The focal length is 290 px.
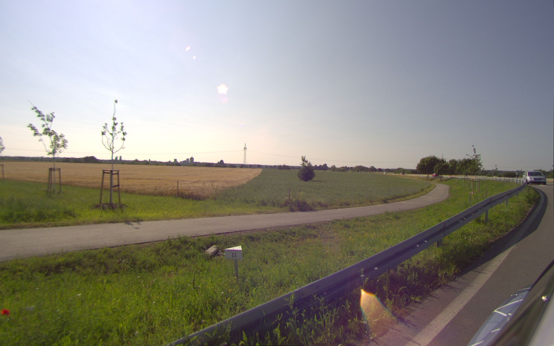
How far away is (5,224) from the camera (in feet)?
27.7

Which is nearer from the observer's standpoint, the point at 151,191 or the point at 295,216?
the point at 295,216

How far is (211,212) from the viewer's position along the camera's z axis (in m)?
12.8

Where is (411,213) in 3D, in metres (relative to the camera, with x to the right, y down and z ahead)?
(7.64, 2.36, 15.89)

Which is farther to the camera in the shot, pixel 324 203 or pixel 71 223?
pixel 324 203

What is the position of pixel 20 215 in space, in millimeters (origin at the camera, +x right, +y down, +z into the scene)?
(-8209, 1423, 9282)

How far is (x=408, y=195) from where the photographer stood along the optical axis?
35.0 metres

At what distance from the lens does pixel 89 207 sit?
13.2 m

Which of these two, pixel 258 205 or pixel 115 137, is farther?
pixel 258 205

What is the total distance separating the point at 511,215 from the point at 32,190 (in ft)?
92.9

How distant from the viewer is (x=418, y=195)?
36.7 meters

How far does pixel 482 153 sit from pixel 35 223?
145 ft

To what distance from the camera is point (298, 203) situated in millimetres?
16885

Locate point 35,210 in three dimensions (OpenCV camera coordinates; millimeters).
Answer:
(-8083, 1338, 9715)

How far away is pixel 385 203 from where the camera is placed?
25.0 metres

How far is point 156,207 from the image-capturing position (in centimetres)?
1442

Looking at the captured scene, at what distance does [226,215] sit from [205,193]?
7370 mm

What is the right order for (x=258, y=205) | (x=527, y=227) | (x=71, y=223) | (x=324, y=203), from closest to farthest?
(x=527, y=227)
(x=71, y=223)
(x=258, y=205)
(x=324, y=203)

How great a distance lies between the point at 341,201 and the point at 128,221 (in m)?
15.0

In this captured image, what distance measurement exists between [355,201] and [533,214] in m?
13.4

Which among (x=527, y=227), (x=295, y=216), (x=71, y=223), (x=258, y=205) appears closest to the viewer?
(x=527, y=227)

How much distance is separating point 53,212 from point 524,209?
1624 cm

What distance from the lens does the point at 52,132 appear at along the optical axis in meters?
19.4
